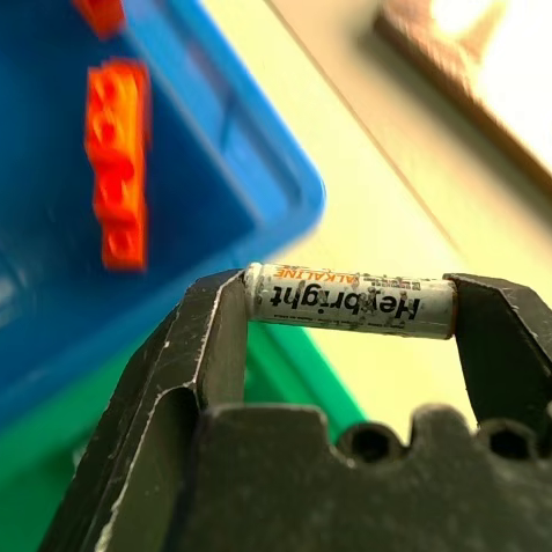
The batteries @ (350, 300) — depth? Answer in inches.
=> approximately 4.0 inches
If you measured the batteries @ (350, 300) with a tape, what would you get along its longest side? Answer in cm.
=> approximately 4.7 centimeters
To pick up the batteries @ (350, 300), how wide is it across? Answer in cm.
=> approximately 1.3 centimeters
